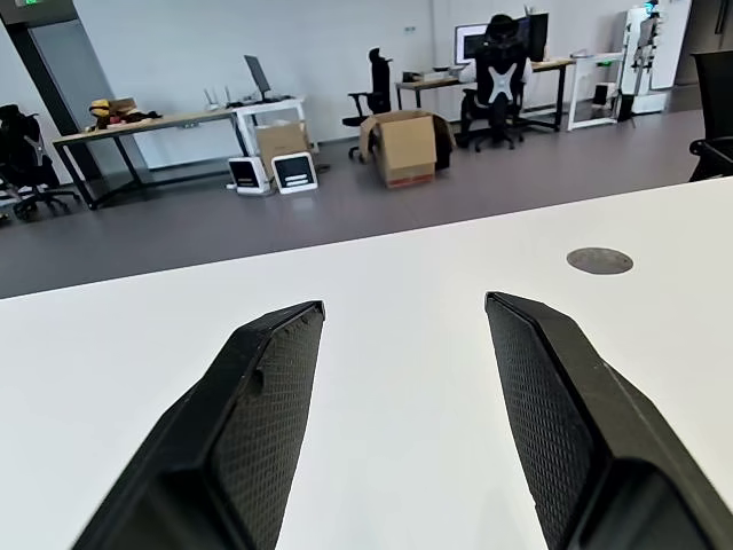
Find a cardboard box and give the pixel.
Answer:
(407, 148)

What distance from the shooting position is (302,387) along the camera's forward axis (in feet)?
0.283

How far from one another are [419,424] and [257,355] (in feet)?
0.635

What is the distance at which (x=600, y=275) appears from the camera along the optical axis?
14.19 inches

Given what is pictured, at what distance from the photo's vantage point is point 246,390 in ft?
0.197

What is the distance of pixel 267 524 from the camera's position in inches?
2.55

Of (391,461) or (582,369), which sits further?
(391,461)

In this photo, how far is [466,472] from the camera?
20.6 centimetres

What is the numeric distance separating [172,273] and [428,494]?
434 millimetres

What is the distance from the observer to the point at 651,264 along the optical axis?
36.7cm

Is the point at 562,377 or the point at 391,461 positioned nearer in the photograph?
the point at 562,377

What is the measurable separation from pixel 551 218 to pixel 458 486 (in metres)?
0.388

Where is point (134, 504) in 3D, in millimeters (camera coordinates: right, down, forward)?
(-33, 28, 46)

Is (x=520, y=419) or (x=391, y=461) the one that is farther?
(x=391, y=461)

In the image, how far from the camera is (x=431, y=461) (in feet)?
0.705

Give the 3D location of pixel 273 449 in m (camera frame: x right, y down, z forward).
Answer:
(-0.020, 0.030, 0.068)

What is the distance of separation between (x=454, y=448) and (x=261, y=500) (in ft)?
0.592

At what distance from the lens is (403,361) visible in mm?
285
